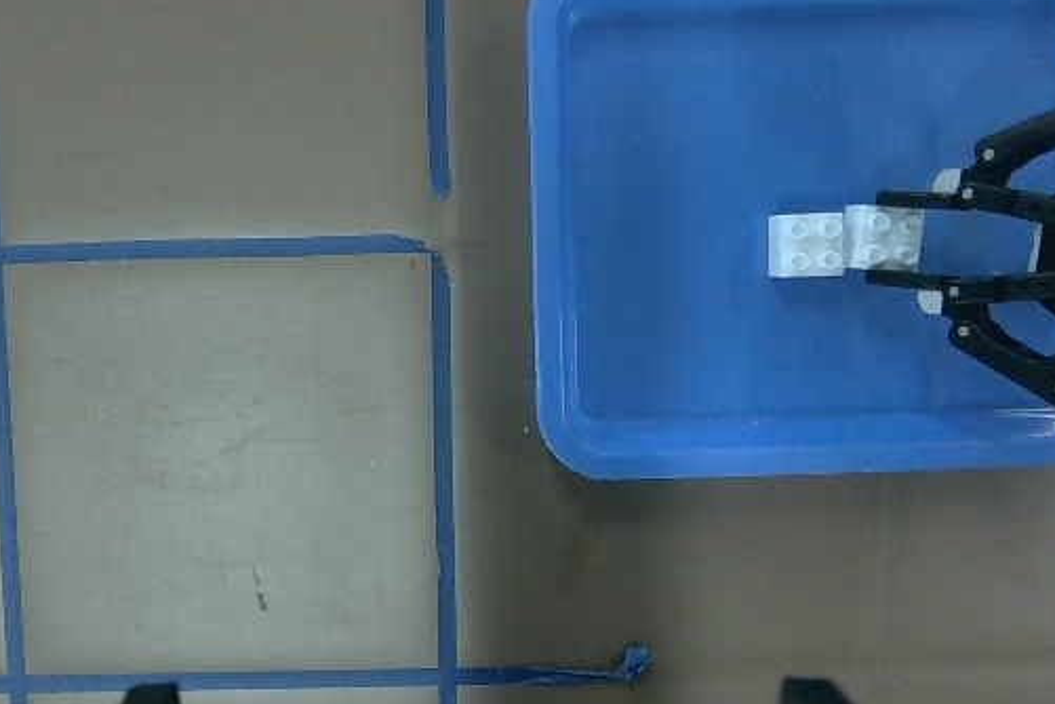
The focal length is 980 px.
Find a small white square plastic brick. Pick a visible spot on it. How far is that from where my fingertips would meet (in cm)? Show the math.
Where the fingertips would meet: at (485, 691), depth ≈ 16.0 cm
Small white square plastic brick: at (805, 243), depth ≈ 49.7 cm
Ahead = object depth − fingertip depth = 49.7 − 16.0 = 33.7 cm
Right of the fingertips ≈ 18.9 cm
Down from the fingertips ≈ -10.7 cm
Straight-line distance = √(ahead² + right² + down²) = √(33.7² + 18.9² + (-10.7)²) = 40.1 cm
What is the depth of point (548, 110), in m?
0.48
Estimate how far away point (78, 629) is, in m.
0.54
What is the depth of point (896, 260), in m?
0.49
